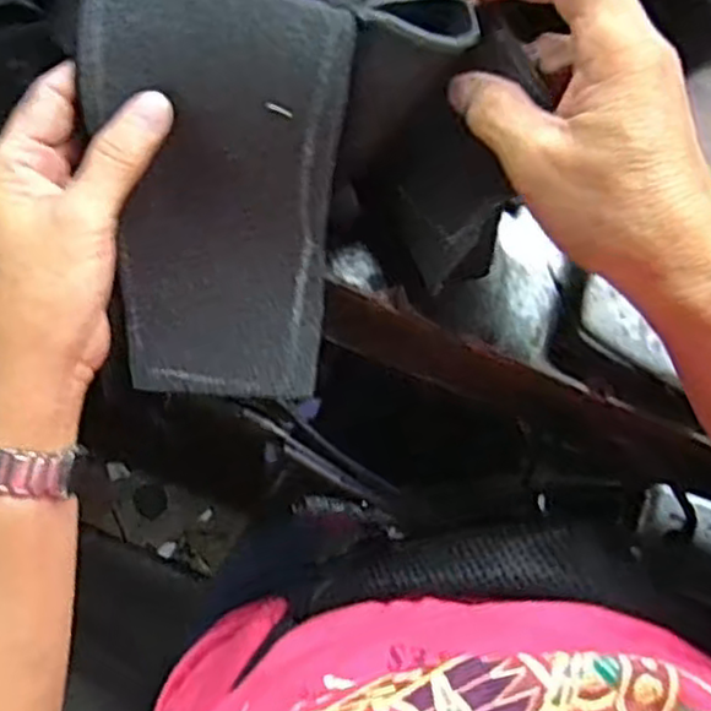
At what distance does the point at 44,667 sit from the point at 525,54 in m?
0.311

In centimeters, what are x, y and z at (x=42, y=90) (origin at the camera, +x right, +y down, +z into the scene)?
(-12.4, -10.5, 30.9)

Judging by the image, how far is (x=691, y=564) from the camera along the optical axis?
0.411m

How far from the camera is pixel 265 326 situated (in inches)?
14.44

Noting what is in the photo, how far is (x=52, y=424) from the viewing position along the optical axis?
304 mm

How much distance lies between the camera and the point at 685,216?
0.302m

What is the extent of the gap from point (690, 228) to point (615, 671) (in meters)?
0.150

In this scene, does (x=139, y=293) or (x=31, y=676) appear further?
(x=139, y=293)

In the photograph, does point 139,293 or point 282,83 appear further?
point 139,293

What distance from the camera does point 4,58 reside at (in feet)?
1.306

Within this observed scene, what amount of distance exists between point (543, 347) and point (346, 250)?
3.99 inches

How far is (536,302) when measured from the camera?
1.367 ft

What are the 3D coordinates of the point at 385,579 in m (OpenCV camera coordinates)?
(0.010, 0.103, 0.406)

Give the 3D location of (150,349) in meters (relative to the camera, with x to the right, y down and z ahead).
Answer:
(-0.093, -0.003, 0.365)

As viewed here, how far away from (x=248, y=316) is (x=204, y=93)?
0.099 metres

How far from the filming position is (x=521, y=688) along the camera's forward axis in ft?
0.952

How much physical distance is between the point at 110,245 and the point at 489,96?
15.4 centimetres

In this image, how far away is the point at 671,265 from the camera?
0.995 ft

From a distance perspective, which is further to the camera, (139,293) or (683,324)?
(139,293)

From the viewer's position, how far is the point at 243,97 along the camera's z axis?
316mm

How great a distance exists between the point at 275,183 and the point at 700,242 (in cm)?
15.4
